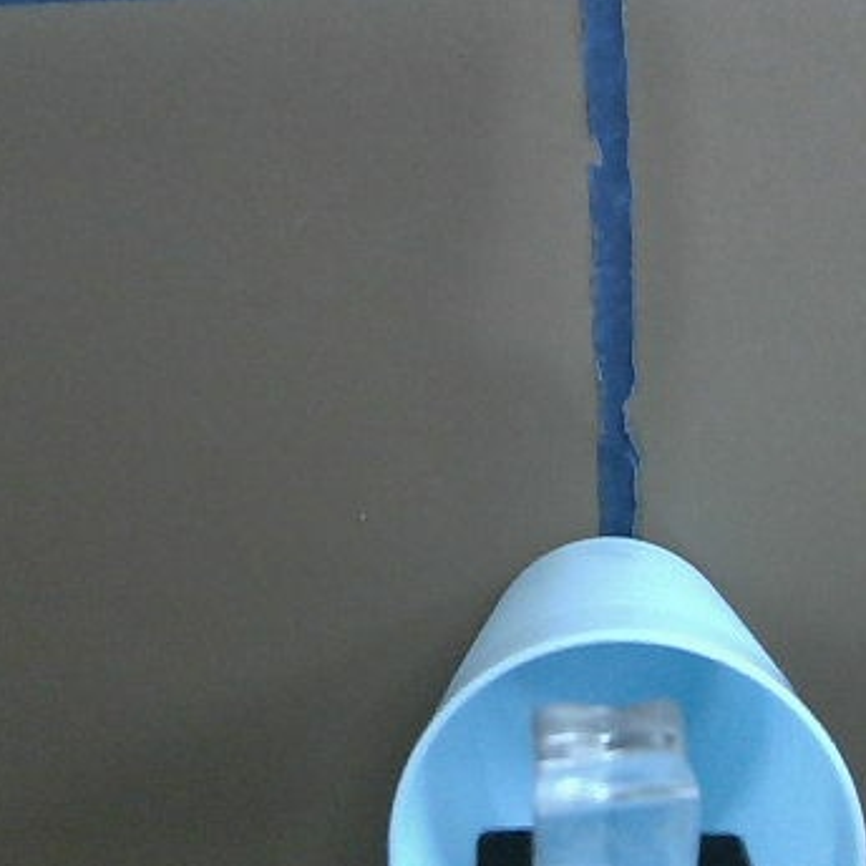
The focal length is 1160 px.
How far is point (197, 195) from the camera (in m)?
0.266
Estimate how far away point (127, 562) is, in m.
0.274
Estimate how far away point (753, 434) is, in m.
0.264
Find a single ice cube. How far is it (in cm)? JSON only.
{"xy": [612, 779], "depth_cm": 15.4}
